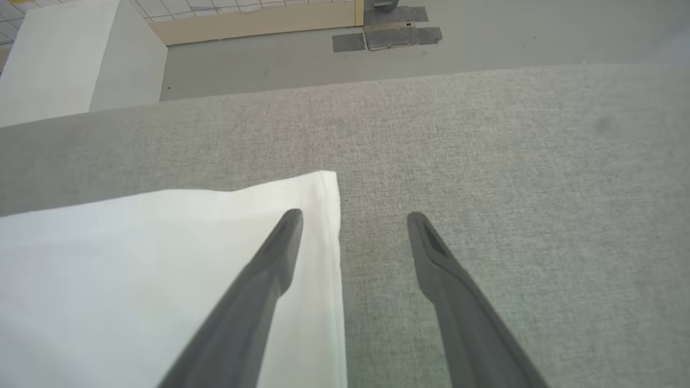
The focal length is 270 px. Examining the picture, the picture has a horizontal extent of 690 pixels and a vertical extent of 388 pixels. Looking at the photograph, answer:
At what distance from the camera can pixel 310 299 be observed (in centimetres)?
12.5

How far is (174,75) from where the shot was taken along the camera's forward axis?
0.622m

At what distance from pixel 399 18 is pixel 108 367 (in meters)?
0.764

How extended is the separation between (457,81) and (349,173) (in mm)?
98

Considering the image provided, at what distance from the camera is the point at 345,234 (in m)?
0.136

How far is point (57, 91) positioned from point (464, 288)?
2.241 ft

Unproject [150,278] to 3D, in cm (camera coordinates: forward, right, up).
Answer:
(13.1, -9.8, -4.2)

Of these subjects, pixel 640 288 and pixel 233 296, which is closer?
pixel 233 296

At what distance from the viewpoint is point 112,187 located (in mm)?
154

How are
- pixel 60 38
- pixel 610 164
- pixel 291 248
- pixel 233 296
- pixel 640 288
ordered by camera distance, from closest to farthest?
pixel 233 296 < pixel 291 248 < pixel 640 288 < pixel 610 164 < pixel 60 38

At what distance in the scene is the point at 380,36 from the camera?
2.046ft

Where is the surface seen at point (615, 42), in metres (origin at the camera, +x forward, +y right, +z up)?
(0.610, 0.649, 0.366)

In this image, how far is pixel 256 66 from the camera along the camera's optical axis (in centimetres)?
62.1

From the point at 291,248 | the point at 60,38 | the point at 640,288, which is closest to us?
the point at 291,248

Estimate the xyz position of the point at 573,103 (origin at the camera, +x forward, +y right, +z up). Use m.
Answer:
(0.165, 0.144, 0.058)

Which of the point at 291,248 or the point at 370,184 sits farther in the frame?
the point at 370,184

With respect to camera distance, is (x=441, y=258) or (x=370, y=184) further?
(x=370, y=184)

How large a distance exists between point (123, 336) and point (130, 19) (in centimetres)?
65.6

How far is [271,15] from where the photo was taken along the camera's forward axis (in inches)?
21.72

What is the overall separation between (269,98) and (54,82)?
0.563 metres

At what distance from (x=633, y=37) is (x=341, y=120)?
0.899m

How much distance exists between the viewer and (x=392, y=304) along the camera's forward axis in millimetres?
123

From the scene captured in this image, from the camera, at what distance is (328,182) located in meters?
0.147
